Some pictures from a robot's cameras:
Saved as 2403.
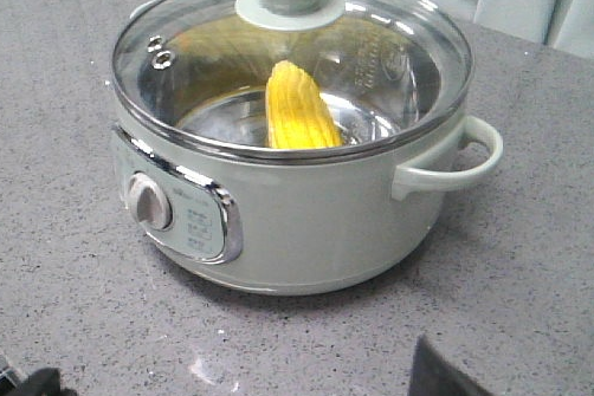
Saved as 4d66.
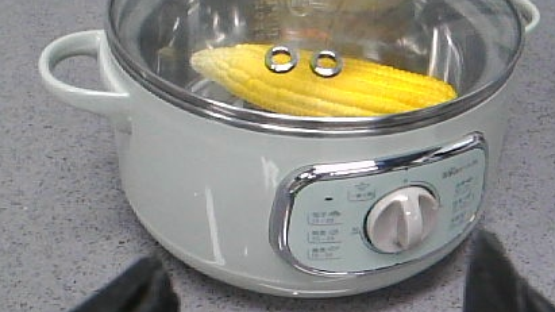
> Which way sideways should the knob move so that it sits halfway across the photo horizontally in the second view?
Left.
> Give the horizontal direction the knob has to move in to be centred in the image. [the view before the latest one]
Right.
